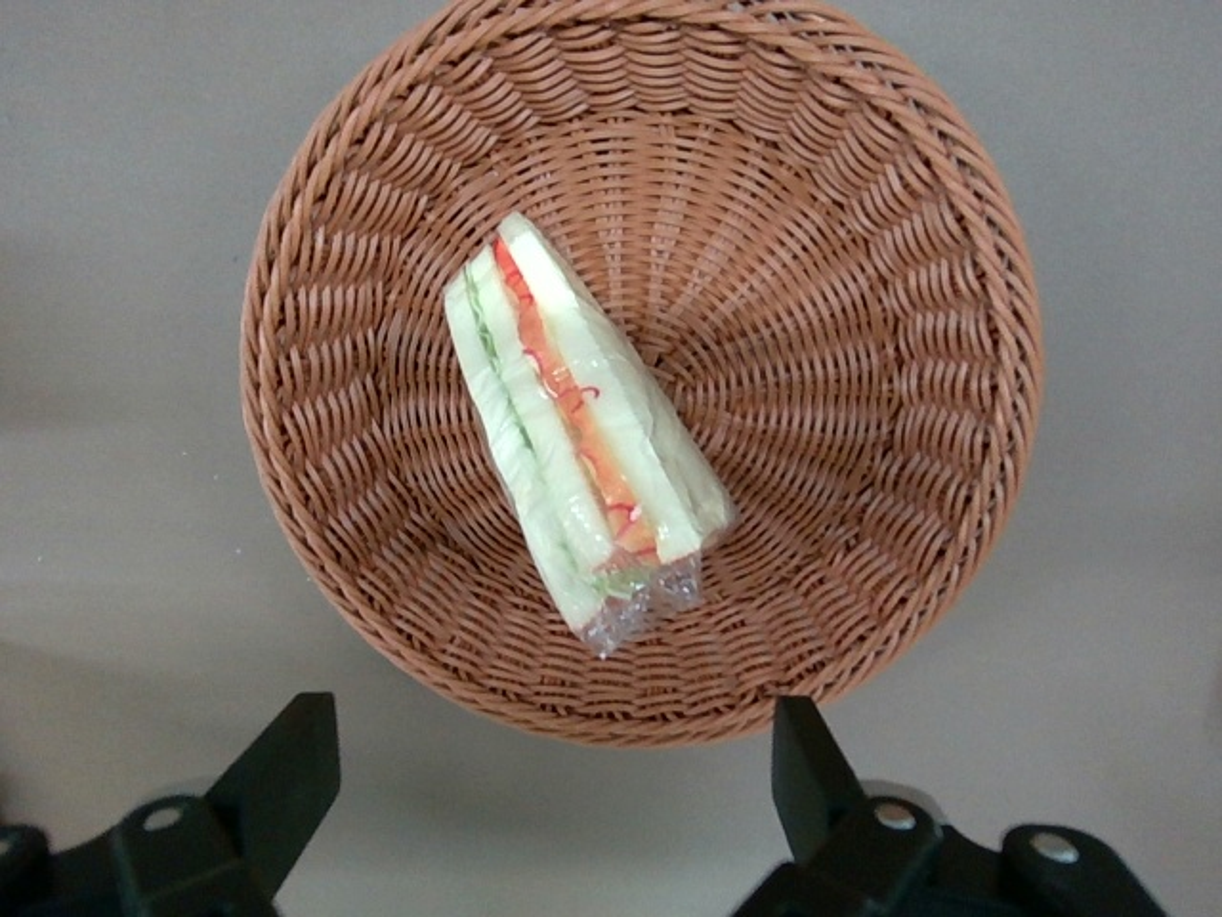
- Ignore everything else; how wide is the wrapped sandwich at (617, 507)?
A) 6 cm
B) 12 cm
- A
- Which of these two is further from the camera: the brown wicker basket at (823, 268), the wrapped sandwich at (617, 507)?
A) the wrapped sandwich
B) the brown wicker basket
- B
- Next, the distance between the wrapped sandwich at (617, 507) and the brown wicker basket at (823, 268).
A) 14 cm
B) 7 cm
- A
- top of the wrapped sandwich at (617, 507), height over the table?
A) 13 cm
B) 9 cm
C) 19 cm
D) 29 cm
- A
